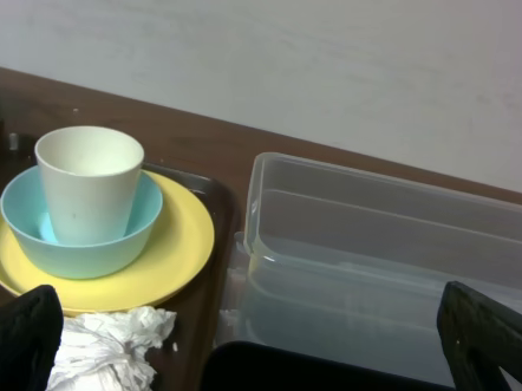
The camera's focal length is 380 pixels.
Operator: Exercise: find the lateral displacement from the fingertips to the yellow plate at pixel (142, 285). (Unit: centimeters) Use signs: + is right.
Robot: -7.7
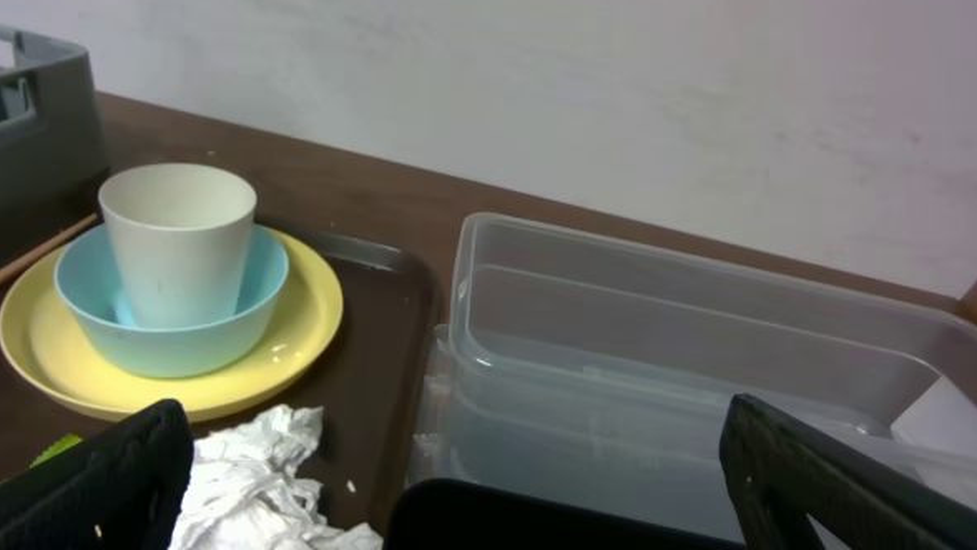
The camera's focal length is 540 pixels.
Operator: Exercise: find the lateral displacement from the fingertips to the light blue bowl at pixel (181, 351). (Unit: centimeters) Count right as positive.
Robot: -13.6
